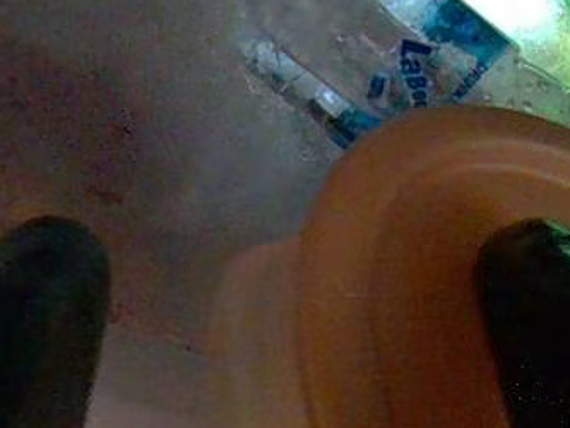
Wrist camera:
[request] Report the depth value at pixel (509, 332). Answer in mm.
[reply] Its depth is about 92 mm.
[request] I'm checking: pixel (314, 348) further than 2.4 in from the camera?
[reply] yes
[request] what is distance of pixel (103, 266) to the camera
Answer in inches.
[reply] The camera is 4.1 in from pixel (103, 266).
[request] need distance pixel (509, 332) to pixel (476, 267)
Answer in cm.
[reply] It's about 2.0 cm.
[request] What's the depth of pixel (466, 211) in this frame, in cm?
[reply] 12.3 cm.
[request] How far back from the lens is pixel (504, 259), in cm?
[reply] The camera is 10.0 cm from pixel (504, 259).
